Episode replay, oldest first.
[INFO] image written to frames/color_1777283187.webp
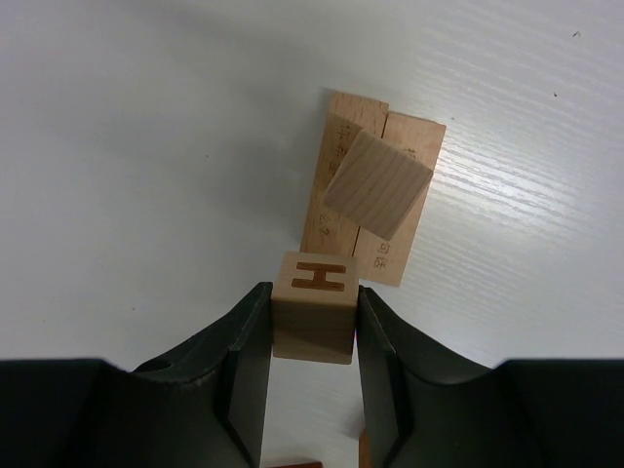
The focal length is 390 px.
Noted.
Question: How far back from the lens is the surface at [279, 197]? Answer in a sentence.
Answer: The camera is separated from the surface at [279, 197] by 18.5 cm.

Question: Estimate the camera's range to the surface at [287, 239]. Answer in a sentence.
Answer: The estimated depth of the surface at [287, 239] from the camera is 19.1 cm.

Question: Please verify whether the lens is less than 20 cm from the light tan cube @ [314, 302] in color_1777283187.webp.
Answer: Yes

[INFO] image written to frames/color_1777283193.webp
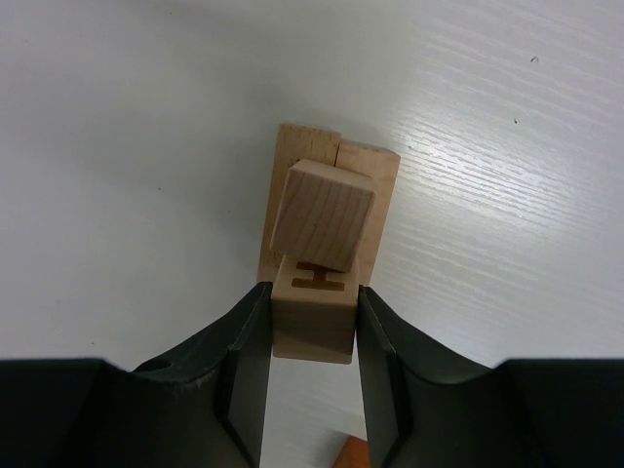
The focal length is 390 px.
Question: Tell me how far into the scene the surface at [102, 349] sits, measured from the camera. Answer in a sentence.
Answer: The estimated depth of the surface at [102, 349] from the camera is 20.5 cm.

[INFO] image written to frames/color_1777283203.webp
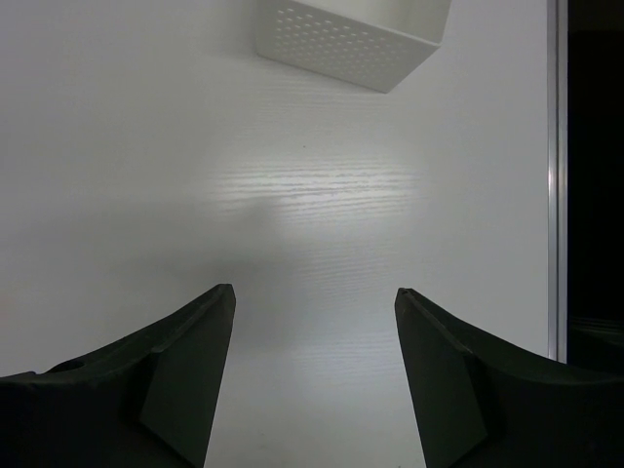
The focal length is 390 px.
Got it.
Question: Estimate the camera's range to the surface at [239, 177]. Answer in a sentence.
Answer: Looking through the camera, the surface at [239, 177] is about 32.1 cm away.

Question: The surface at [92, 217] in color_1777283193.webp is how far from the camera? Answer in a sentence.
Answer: Relative to the camera, the surface at [92, 217] in color_1777283193.webp sits at a depth of 18.2 cm.

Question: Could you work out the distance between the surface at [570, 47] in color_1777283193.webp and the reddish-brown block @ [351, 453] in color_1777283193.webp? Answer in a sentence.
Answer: The distance of the surface at [570, 47] in color_1777283193.webp from the reddish-brown block @ [351, 453] in color_1777283193.webp is about 20.8 cm.

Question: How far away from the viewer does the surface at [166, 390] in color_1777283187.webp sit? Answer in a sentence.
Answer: The z-distance from the camera to the surface at [166, 390] in color_1777283187.webp is 4.5 cm.

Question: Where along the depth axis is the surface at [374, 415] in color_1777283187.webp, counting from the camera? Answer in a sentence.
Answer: The image puts the surface at [374, 415] in color_1777283187.webp at a depth of 9.8 cm.

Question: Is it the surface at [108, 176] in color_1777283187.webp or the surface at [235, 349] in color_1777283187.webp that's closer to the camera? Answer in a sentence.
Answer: Of the surface at [108, 176] in color_1777283187.webp and the surface at [235, 349] in color_1777283187.webp, the lower depth value goes to the surface at [235, 349] in color_1777283187.webp.

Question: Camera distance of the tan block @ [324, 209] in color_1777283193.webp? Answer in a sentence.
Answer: The distance between the camera and the tan block @ [324, 209] in color_1777283193.webp comes out to 12.5 cm.

